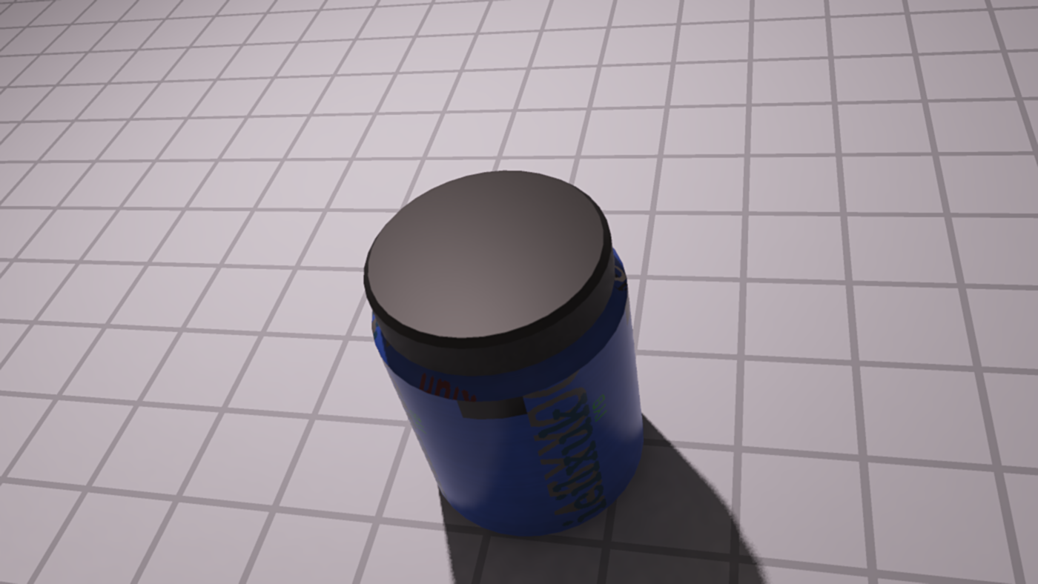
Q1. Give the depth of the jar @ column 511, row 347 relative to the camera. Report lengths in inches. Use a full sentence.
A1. The jar @ column 511, row 347 lies at roughly 8.3 in from the camera.

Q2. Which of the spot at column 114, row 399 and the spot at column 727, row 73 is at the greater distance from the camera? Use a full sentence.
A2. Comparing the spot at column 727, row 73 and the spot at column 114, row 399, the more distant object is the spot at column 727, row 73.

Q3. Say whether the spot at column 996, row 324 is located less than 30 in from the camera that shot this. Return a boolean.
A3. true

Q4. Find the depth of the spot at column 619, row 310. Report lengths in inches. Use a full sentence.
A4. The spot at column 619, row 310 lies at roughly 9.2 in from the camera.

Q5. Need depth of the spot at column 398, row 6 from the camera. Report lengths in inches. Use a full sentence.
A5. The spot at column 398, row 6 sits 21.8 in from the camera.

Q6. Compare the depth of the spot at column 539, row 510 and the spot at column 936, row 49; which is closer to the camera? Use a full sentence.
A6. The nearer to the camera, of the spot at column 539, row 510 and the spot at column 936, row 49, is the spot at column 539, row 510.

